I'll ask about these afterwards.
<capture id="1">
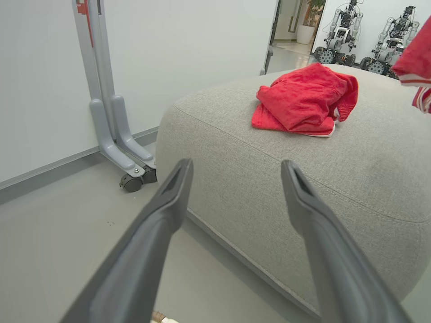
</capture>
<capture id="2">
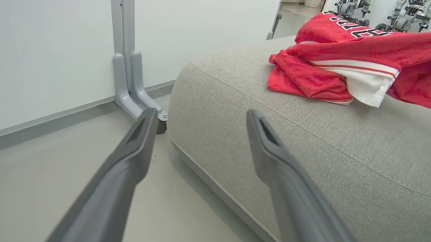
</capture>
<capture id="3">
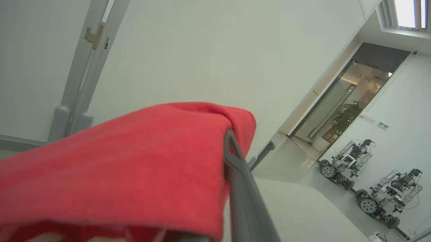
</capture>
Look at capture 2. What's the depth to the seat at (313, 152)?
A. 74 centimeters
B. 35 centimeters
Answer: B
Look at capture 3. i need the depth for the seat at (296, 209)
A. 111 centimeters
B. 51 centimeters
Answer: B
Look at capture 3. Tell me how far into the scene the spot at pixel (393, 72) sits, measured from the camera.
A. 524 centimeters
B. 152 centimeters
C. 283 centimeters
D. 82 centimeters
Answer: C
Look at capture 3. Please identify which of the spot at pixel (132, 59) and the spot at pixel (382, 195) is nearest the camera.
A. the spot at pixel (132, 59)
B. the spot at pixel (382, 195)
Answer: A
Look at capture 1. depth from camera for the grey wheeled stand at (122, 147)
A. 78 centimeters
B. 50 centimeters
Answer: A
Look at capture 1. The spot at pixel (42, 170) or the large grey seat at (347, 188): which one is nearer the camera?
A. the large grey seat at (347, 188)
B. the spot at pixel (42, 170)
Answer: A
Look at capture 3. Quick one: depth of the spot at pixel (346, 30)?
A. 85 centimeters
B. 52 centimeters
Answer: A
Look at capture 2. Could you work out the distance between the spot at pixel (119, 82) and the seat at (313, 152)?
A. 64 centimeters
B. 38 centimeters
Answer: A
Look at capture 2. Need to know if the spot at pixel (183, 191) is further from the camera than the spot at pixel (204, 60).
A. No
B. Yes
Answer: B
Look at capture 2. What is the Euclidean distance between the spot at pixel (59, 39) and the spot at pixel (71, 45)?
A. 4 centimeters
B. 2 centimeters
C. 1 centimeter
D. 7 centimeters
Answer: A
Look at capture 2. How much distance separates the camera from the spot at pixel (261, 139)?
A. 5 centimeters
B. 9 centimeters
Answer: B
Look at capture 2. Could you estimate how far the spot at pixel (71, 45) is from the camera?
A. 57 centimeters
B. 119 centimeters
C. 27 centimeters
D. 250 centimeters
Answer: A
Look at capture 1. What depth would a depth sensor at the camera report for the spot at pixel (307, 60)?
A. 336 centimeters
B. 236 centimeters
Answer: A
